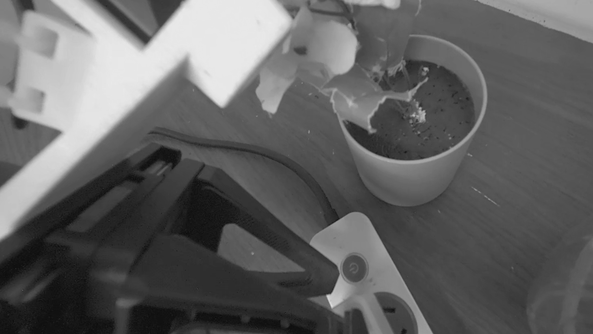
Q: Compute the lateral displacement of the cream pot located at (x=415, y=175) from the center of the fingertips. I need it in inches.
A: Measured sideways from the fingers, the position of the cream pot located at (x=415, y=175) is 2.0 inches right.
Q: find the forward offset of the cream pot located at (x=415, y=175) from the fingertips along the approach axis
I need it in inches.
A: In the pointing direction, the distance still to close between the jaws and the cream pot located at (x=415, y=175) is 3.1 inches.
